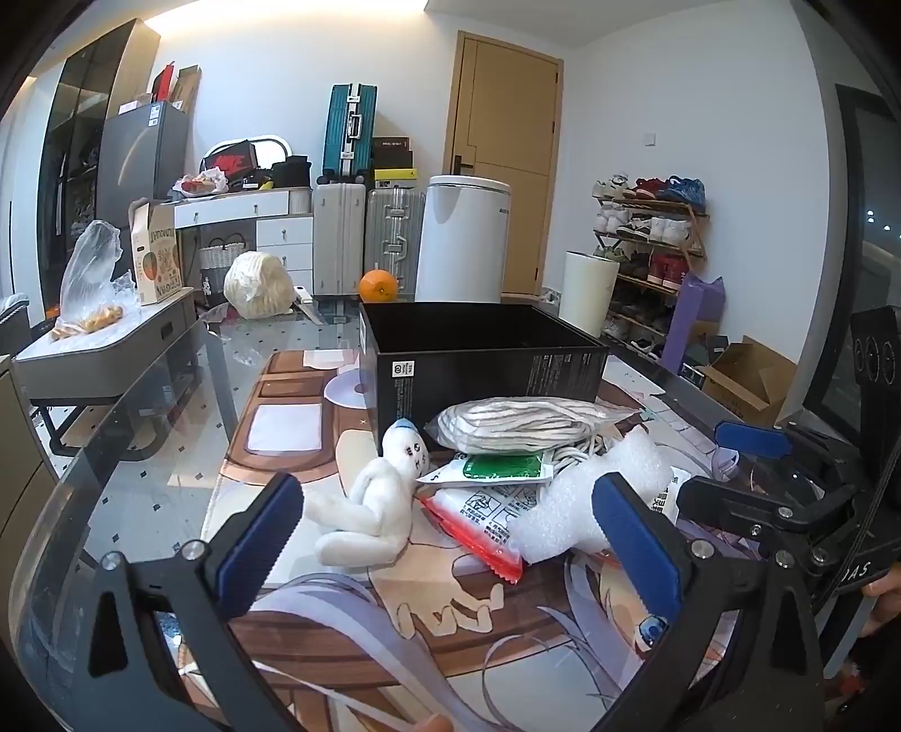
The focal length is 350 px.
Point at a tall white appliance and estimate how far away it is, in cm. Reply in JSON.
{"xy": [467, 211], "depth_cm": 46.6}
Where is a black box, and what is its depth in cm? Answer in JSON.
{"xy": [427, 357], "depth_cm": 20.2}
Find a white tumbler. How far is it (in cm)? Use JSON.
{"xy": [589, 278], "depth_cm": 44.6}
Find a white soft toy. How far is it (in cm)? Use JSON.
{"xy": [373, 522], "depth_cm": 13.7}
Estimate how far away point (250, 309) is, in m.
0.447
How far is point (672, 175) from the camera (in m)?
1.381
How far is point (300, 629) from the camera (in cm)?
10.8
